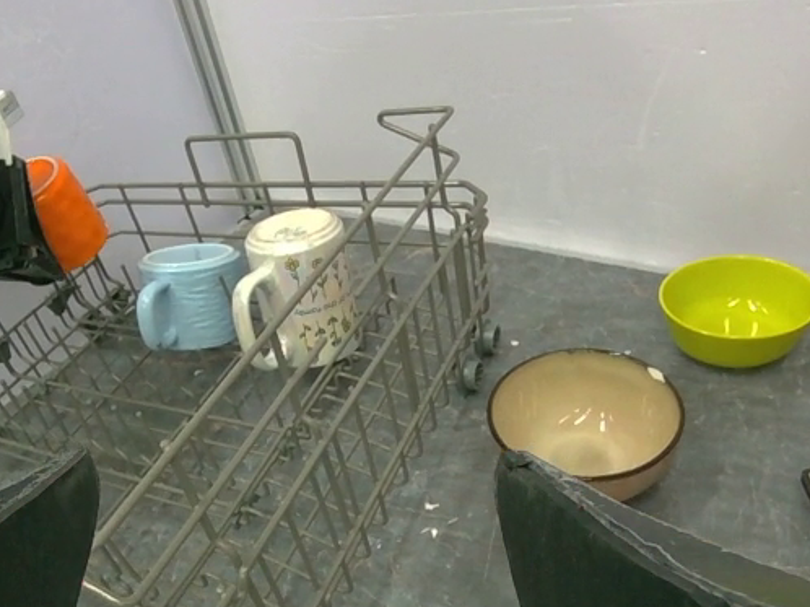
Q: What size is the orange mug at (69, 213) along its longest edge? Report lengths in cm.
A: 10.7 centimeters
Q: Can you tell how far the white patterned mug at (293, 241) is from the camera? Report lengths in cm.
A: 58.3 centimeters
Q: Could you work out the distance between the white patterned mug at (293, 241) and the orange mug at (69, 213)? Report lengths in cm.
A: 22.9 centimeters
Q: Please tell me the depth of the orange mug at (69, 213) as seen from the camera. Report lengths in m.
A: 0.658 meters
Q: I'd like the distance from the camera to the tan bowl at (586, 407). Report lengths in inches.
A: 21.1 inches
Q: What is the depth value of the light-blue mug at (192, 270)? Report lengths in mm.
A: 651 millimeters
